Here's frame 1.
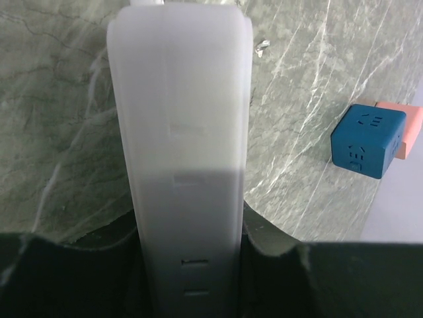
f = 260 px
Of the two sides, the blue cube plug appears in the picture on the right.
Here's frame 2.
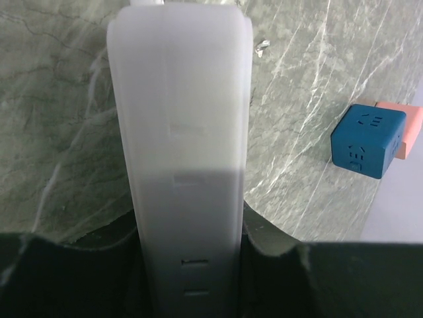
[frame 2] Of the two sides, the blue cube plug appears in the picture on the right.
